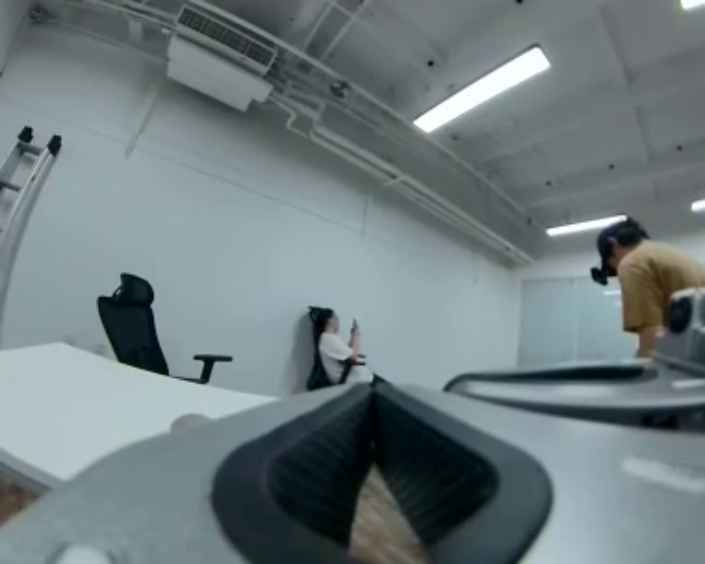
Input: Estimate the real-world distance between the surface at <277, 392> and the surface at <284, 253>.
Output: 4.3 ft
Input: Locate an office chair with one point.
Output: <136, 327>
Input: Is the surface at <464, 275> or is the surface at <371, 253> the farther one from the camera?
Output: The surface at <464, 275>
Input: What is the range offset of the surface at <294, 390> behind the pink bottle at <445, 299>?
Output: I don't see any pink bottle in this image.
